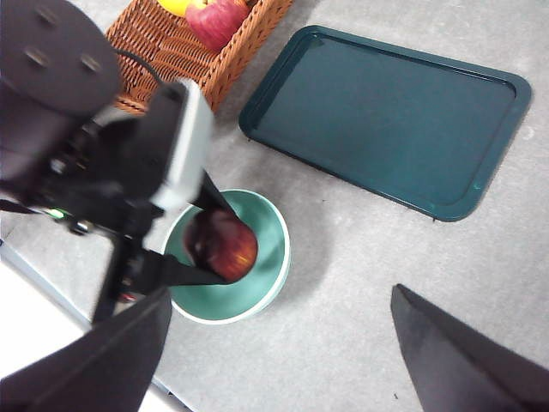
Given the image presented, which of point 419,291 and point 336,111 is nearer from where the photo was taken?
point 419,291

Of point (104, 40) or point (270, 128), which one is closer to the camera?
point (104, 40)

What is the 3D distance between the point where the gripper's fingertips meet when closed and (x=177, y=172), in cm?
9.7

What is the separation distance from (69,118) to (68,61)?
0.023m

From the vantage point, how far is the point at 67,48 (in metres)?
0.161

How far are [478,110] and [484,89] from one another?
24 millimetres

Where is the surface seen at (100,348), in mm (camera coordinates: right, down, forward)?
(-39, 31, 84)

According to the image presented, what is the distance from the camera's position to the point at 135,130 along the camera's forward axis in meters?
0.201

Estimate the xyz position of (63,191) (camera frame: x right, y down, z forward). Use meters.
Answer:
(-0.108, -0.007, 0.193)

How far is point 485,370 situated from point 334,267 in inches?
11.23

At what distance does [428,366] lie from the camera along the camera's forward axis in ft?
0.319

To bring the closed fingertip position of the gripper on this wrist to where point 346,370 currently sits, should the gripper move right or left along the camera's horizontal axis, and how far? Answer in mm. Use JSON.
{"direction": "right", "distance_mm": 53}

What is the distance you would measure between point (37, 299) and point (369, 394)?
0.370 meters

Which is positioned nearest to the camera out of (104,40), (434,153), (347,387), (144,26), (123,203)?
(104,40)

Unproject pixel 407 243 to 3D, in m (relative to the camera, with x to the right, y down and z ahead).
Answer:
(0.114, 0.035, 0.348)

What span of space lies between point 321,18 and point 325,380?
41.1 cm

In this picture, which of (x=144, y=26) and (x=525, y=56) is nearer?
(x=525, y=56)

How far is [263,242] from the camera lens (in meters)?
0.354

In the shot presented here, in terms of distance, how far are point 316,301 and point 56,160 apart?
0.242 meters

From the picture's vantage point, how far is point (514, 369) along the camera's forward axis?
0.242ft

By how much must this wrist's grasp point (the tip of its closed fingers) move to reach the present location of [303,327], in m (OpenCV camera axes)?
(0.019, 0.080, 0.222)

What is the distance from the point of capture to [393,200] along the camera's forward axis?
36.6cm

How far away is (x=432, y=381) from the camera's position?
0.096 m

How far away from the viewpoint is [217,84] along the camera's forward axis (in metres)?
0.438

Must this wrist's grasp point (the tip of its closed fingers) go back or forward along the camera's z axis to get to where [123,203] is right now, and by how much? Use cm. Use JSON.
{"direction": "forward", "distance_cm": 8.2}

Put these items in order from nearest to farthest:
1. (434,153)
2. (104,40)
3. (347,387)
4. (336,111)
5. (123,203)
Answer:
(104,40)
(123,203)
(347,387)
(434,153)
(336,111)

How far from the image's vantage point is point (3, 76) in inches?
5.53
